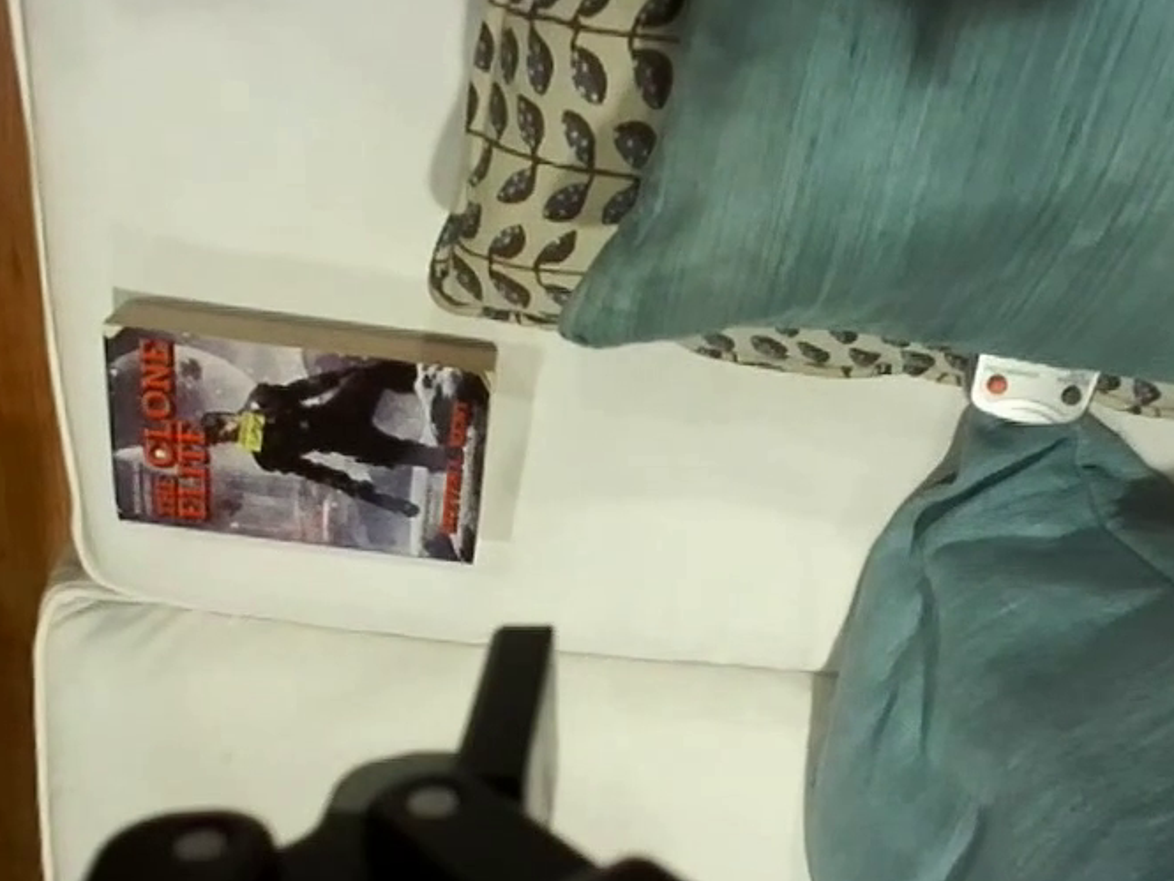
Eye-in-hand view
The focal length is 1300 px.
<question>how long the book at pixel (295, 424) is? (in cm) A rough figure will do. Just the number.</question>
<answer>17</answer>
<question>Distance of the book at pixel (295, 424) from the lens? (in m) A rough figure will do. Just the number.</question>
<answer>0.60</answer>
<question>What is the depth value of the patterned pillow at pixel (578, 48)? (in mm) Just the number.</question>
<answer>438</answer>
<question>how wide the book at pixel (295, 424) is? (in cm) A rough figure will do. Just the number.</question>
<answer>11</answer>
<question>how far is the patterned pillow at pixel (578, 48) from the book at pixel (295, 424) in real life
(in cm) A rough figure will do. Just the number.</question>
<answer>24</answer>
